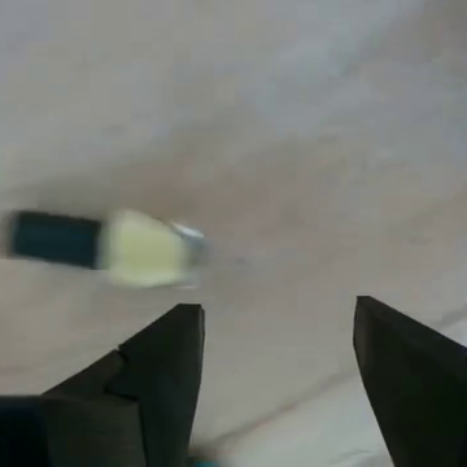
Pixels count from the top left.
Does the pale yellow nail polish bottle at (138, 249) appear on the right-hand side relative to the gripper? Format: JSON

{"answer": false}

